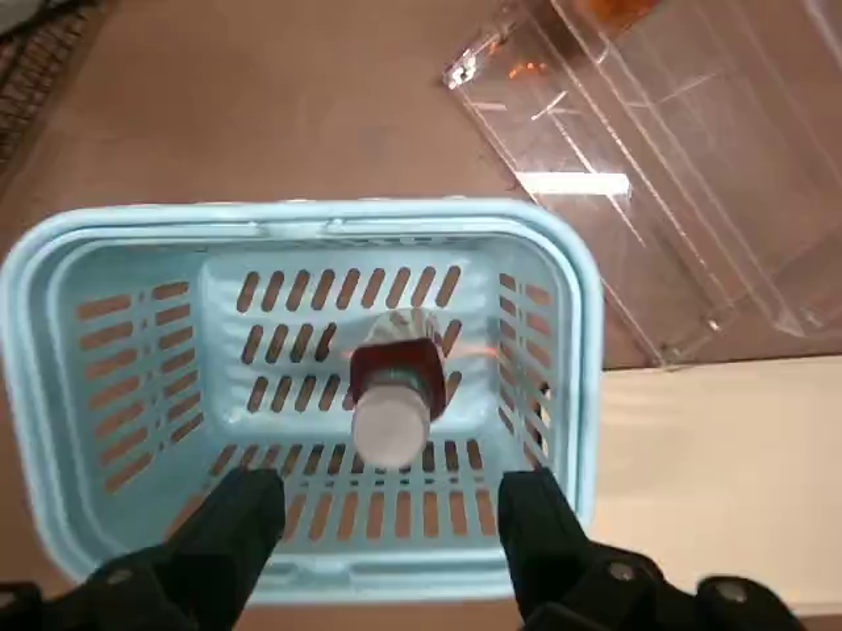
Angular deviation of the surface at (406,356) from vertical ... 24 degrees
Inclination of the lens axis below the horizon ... 80 degrees
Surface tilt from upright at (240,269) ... 85 degrees
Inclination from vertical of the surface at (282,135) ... 90 degrees
